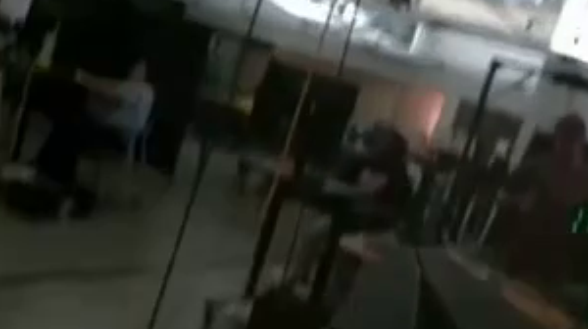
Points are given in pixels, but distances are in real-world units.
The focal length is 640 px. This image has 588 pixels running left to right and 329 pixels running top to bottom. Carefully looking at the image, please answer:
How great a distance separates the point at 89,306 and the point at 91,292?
15.5cm

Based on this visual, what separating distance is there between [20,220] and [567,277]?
10.440ft

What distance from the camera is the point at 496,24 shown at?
379.4 cm

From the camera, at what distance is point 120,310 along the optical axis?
328.1cm

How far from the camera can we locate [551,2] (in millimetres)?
3709

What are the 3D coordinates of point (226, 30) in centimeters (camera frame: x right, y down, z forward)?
(-44.2, -90.7, 436.8)

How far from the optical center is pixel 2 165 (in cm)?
442.7

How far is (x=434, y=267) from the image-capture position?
3.70 inches

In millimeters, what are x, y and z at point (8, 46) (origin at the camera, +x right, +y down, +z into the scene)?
(-1915, -805, 4513)

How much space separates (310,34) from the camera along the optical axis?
4.093 meters

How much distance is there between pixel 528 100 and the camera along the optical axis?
11.606 feet

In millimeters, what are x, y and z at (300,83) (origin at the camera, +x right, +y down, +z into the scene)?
(46, -423, 3328)

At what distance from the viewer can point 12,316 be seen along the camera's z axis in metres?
2.936

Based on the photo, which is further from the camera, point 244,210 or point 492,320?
point 244,210

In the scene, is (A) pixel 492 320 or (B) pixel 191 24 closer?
(A) pixel 492 320

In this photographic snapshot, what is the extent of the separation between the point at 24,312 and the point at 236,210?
1.723 metres

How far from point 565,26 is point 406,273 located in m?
4.008

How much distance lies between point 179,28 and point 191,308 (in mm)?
1987

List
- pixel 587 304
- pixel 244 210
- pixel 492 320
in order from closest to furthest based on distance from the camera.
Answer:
pixel 492 320, pixel 587 304, pixel 244 210

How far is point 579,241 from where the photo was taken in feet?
8.584

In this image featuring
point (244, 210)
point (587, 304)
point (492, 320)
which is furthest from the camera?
point (244, 210)

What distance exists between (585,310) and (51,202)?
334.2 centimetres

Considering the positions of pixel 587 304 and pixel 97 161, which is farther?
pixel 97 161
